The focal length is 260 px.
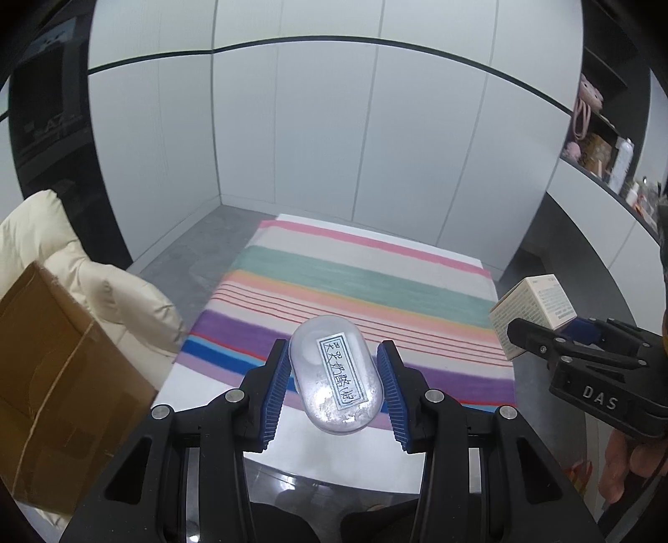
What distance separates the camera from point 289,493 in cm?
53.6

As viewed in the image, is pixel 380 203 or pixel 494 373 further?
pixel 380 203

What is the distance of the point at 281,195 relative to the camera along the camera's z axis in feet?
4.597

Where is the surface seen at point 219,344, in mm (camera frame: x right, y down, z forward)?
(-178, 99, 369)

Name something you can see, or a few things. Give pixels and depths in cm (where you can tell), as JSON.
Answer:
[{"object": "cream padded jacket", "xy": [62, 251]}, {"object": "striped multicolour cloth", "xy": [355, 271], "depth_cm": 52.0}, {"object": "white handwritten label", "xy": [336, 376], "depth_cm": 10.7}, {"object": "brown cardboard box", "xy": [54, 376]}]

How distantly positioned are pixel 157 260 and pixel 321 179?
983 millimetres

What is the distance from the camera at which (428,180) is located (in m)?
1.076

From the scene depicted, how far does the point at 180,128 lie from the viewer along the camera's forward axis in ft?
3.210

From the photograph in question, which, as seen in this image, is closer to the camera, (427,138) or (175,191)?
(427,138)

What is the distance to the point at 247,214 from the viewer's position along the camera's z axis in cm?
149.8

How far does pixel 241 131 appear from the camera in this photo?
1190 millimetres

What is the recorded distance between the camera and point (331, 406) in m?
0.101

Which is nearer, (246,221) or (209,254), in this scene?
(209,254)

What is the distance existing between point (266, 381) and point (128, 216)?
1.286m

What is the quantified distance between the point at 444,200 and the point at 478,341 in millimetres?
897

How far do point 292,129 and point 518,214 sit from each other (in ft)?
3.948

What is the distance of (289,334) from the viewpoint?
0.399m

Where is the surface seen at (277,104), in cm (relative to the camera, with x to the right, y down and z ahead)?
(-27.1, -88.4, 103.5)
